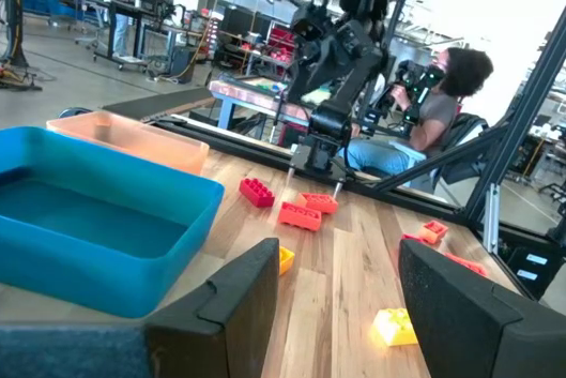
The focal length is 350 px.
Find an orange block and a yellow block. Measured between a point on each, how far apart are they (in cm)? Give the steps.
Orange block: pixel (322, 202), depth ≈ 59.9 cm
Yellow block: pixel (393, 326), depth ≈ 35.5 cm
Offset in the image plane ≈ 13.9 cm
Depth offset = 59.9 − 35.5 = 24.4 cm
Distance = √(offset in the image plane² + depth offset²) = √(13.9² + 24.4²) = 28.1 cm
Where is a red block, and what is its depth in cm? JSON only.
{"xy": [253, 189], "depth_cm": 57.8}
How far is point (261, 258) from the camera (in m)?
0.089
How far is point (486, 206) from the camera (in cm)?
73.0
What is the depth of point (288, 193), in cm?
65.5
